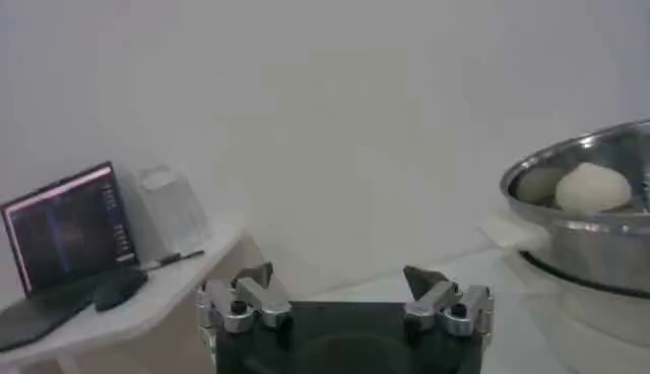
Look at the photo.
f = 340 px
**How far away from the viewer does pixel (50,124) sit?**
83.0 centimeters

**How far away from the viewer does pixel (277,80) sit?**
71.4 centimeters

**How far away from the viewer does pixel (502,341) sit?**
47.0 centimeters

